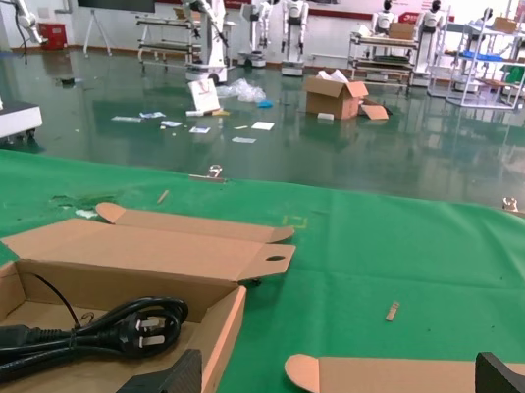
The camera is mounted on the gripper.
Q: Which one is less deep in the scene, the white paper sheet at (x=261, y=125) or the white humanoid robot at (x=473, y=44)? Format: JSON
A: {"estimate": "white paper sheet"}
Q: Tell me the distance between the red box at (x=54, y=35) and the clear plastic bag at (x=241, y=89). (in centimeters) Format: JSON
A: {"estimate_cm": 305.7}
